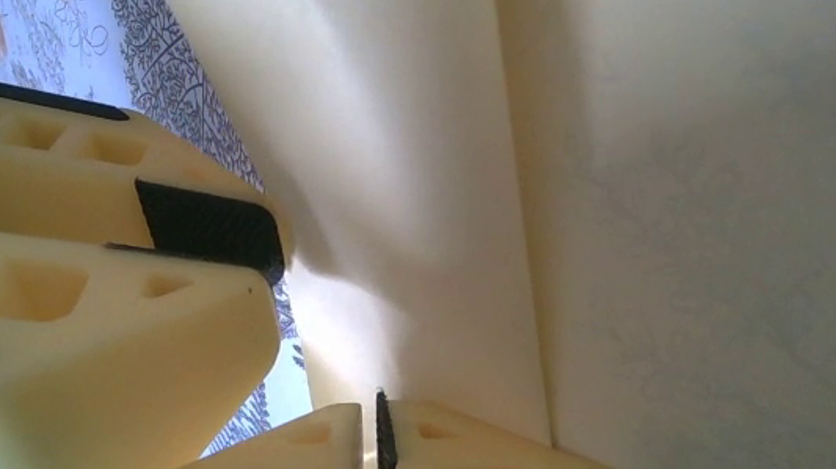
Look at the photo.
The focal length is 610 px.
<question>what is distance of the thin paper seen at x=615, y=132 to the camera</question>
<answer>About 57 mm</answer>
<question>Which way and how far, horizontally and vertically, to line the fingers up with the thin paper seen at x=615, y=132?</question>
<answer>Right: 22 mm and up: 53 mm</answer>
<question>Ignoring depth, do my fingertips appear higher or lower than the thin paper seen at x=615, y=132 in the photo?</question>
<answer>Lower</answer>
